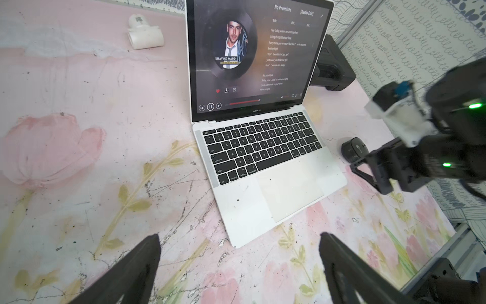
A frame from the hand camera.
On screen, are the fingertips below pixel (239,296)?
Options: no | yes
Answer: no
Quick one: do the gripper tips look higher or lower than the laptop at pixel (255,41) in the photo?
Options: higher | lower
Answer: lower
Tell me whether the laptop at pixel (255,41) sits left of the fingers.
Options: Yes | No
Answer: No
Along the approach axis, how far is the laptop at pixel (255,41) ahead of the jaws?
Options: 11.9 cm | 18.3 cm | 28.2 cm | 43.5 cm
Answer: 28.2 cm
